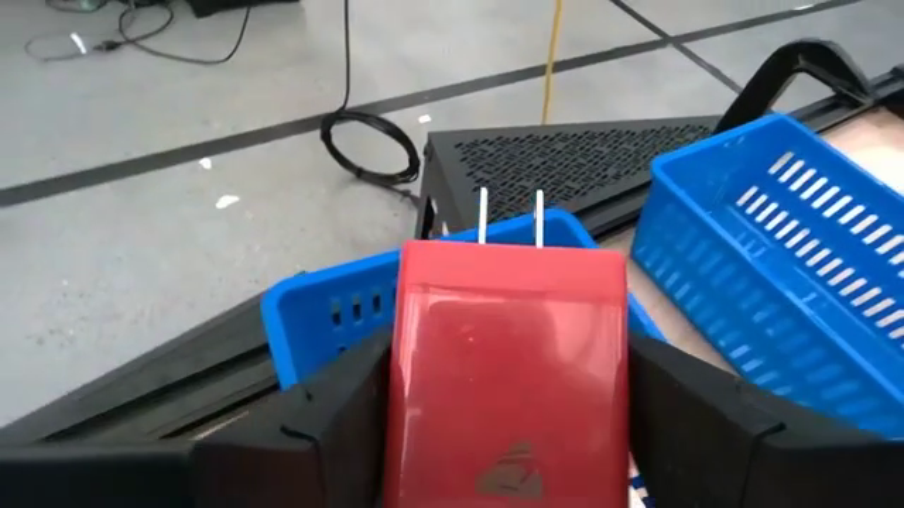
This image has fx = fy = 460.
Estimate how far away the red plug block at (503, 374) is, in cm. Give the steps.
True size ≈ 4.3 cm
Edge pixels: (391, 374), (626, 374)
Size in pixels = 626 - 391 = 235 px
Depth = focal length × true size / size in pixels = 460 × 4.3 / 235 = 8.4 cm
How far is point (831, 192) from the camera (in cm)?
23.5
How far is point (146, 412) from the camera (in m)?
0.148
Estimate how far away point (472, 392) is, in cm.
8.2
